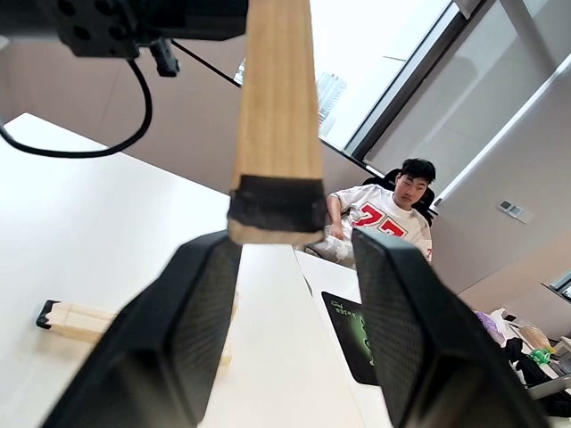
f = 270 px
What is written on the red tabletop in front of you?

The tabletop is white, not red, and I can't see any writing on its surface.

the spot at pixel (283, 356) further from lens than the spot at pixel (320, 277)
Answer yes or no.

no

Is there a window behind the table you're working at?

Yes, there is.

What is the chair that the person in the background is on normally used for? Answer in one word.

Sitting

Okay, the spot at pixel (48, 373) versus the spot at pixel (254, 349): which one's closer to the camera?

the spot at pixel (48, 373)

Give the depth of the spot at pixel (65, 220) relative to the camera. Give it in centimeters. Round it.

44 cm

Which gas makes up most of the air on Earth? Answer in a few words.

Nitrogen gas

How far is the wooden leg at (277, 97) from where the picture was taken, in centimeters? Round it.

8 cm

